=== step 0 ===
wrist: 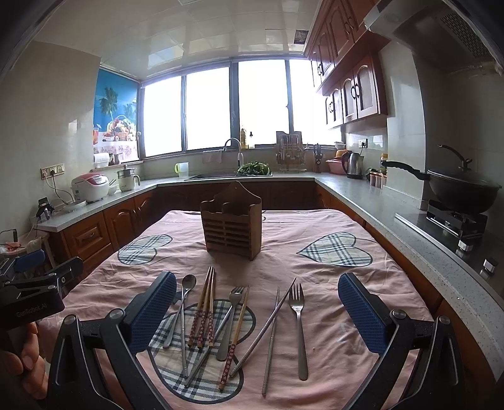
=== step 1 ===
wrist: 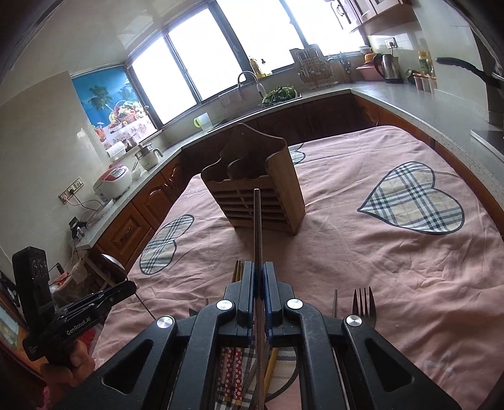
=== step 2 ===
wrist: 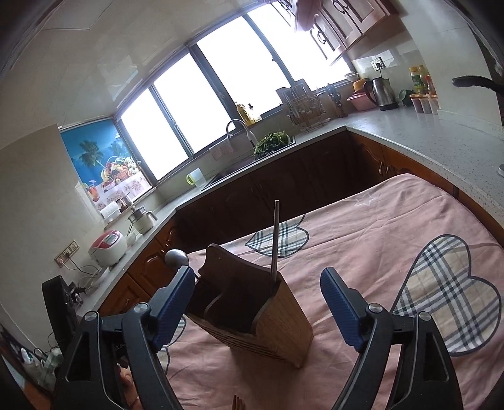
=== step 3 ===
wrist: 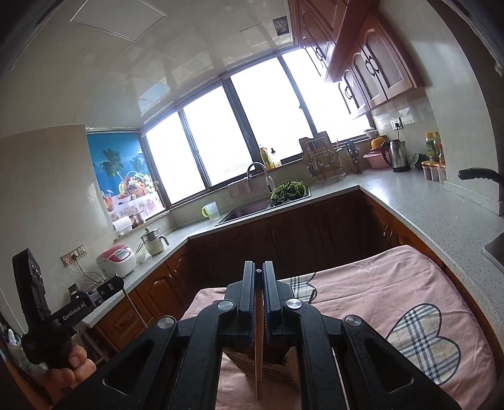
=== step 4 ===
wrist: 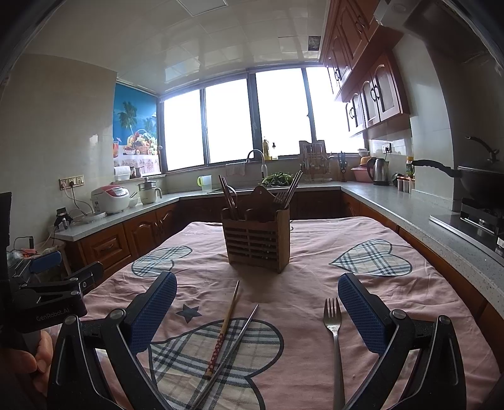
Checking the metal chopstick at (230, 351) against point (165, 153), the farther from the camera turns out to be point (165, 153).
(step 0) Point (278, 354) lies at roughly 22 cm from the camera.
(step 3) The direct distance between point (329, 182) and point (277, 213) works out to 57 cm.
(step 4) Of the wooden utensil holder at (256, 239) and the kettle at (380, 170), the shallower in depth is the wooden utensil holder.
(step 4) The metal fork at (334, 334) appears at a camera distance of 22 cm.
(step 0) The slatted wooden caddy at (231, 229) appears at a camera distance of 48 cm.
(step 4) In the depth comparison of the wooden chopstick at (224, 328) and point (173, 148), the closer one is the wooden chopstick at (224, 328).
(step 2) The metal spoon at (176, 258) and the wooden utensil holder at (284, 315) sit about 16 cm from each other.
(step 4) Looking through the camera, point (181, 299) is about 33 cm away.
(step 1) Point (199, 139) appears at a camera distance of 145 cm.
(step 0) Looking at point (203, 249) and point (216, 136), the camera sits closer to point (203, 249).
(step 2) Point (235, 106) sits 172 cm from the camera.
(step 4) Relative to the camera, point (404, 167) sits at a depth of 115 cm.
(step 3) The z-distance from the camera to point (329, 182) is 155 cm.
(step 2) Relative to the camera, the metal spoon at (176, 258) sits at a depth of 25 cm.
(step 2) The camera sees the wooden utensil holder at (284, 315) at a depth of 18 cm.
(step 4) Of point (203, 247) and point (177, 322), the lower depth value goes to point (177, 322).
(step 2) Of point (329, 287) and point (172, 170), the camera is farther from point (172, 170).
